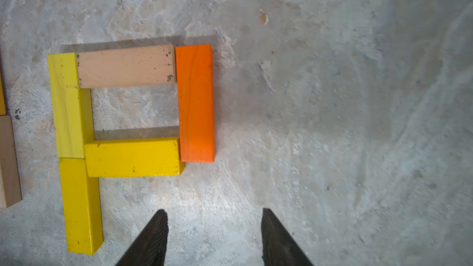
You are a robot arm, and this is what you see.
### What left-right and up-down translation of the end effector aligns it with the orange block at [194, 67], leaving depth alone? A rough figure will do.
2 centimeters to the left and 5 centimeters up.

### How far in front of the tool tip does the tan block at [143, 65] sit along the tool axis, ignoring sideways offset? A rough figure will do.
About 10 centimeters.

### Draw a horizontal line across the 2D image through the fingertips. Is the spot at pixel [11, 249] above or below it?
Below.

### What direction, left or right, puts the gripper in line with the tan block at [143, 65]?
Left.

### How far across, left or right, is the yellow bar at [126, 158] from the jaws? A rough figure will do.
8 centimeters to the left.

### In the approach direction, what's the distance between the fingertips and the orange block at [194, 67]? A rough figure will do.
About 9 centimeters.

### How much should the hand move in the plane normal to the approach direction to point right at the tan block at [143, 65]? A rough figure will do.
6 centimeters to the left and 5 centimeters up.

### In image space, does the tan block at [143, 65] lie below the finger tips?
No.

